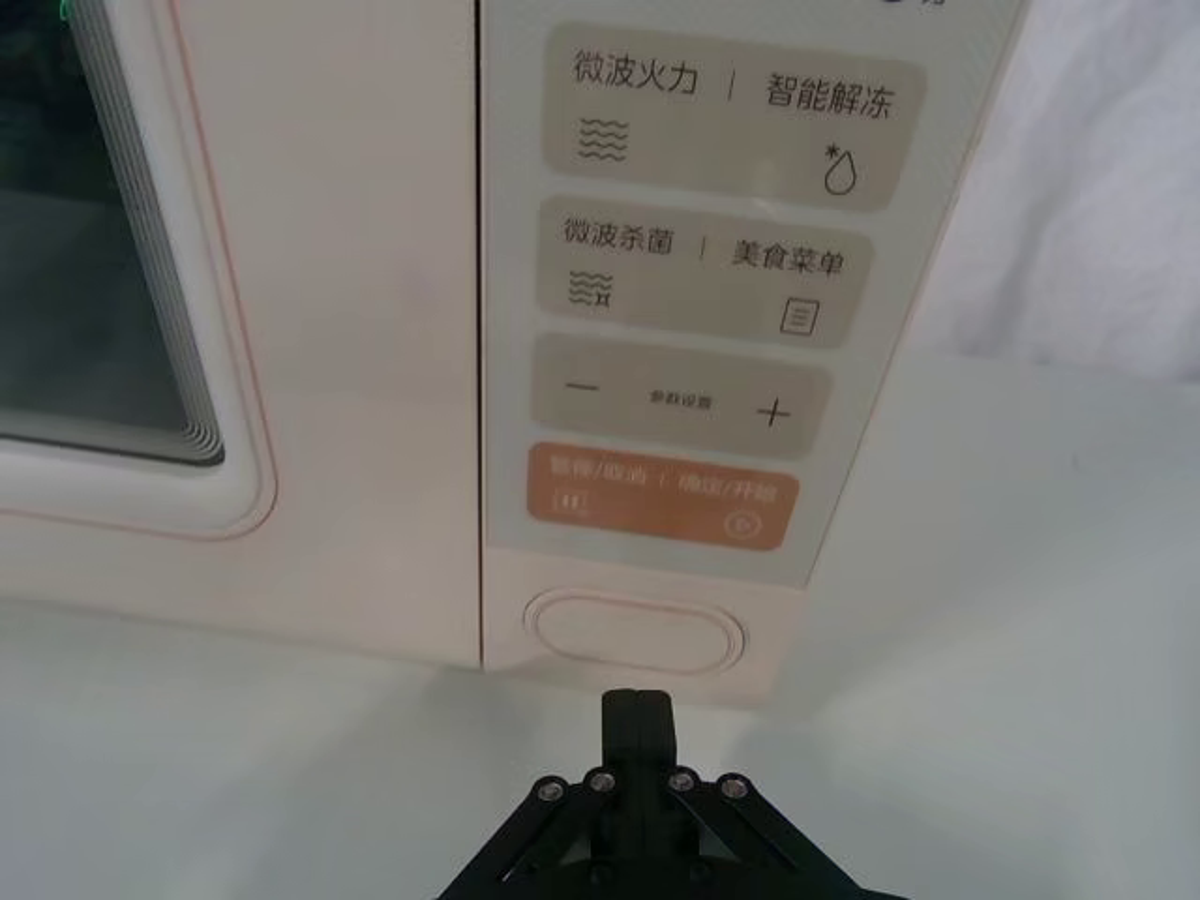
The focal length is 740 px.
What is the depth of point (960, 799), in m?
0.211
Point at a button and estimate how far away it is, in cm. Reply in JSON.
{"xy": [634, 634], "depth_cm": 19.5}
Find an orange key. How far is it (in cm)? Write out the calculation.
Position in the image: (662, 501)
Endpoints: (527, 478), (789, 515)
Size in pixels = √((789 − 527)² + (515 − 478)²) = 265 px
Actual size ≈ 5.9 cm
Distance from the camera = focal length × actual size / size in pixels = 740 × 5.9 / 265 = 16.5 cm
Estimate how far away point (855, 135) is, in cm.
11.7
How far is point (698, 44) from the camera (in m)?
0.112
